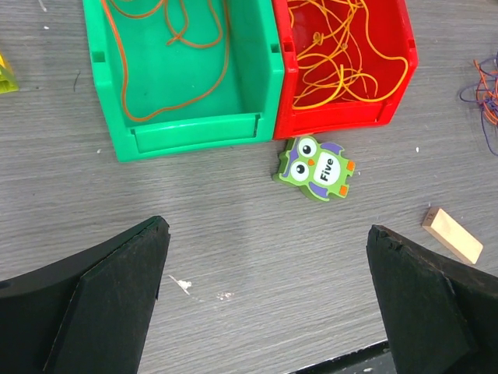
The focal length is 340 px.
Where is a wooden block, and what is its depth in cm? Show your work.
Position in the image: (442, 226)
Endpoints: (444, 245), (461, 226)
Span in pixels = sqrt((461 - 444)**2 + (245 - 226)**2) = 25 px
True span ~ 2.8 cm
Distance = focal length * true span / span in pixels = 340 * 2.8 / 25 = 38.1 cm
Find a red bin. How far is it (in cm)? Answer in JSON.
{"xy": [343, 114], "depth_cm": 29.0}
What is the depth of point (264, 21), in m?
0.233
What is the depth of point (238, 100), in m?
0.300
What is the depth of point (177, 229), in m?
0.281
